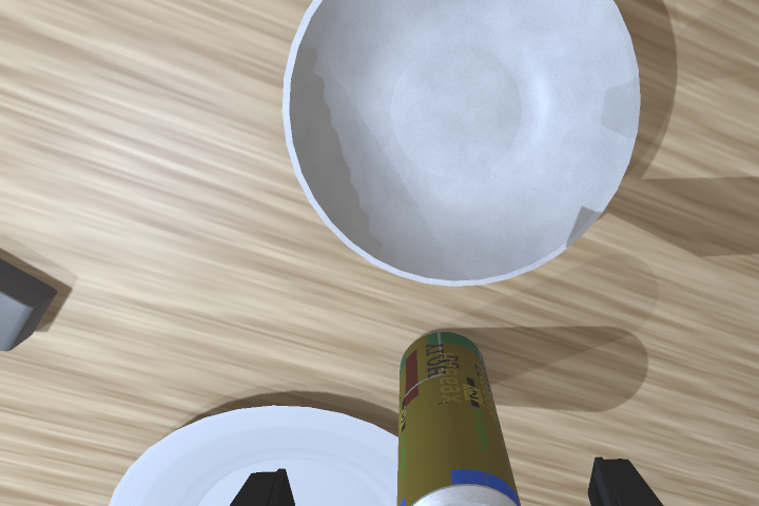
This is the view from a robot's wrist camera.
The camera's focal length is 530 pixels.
Query: For alignment with the bowl @ x=461, y=129, what lateral step should the arm take, in millimetres? No need to be exact. Answer in JSON. Positive means right.
Result: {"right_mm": 16}
Query: For alignment with the can, what lateral step should the arm take, in millimetres? No need to be exact. Answer in JSON. Use signs: + is right.
Result: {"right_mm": 6}
Query: For alignment with the spot at x=519, y=152, what lateral step should the arm take, in millimetres? No need to be exact. Answer in JSON. Positive means right.
Result: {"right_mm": 47}
Query: For alignment with the spot at x=183, y=154, what lateral step should the arm take, in millimetres? No need to be exact. Answer in JSON. Count right as positive.
Result: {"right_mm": -132}
Query: For alignment with the spot at x=397, y=18, what lateral step should the arm take, in millimetres? No need to be exact. Answer in JSON. Use signs: + is right.
Result: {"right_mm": -16}
Query: What's the distance to the can from the camera position, in millimetres? No need to be exact. Answer in JSON.
Result: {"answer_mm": 239}
Query: Still short of the bowl @ x=461, y=129 after the jaws advance 300 mm straight ahead? Answer in JSON.
Result: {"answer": false}
